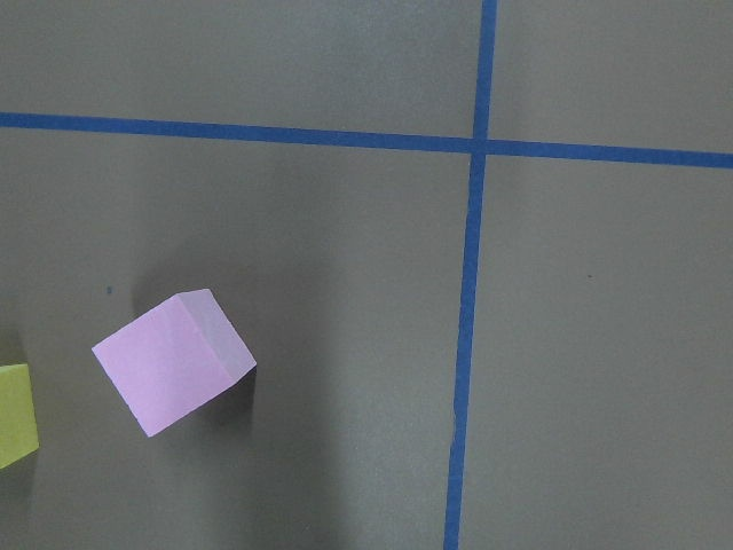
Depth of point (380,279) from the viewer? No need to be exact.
366 millimeters or so.

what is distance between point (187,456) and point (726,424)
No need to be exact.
My estimate is 378 millimeters.

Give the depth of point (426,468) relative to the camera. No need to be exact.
It's 370 millimeters away.

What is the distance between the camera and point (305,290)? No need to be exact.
Point (305,290) sits about 367 millimeters away.

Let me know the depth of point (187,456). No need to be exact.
The camera is 372 millimeters from point (187,456).

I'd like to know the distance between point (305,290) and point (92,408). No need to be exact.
About 172 millimeters.

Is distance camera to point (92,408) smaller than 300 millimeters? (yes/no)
No.

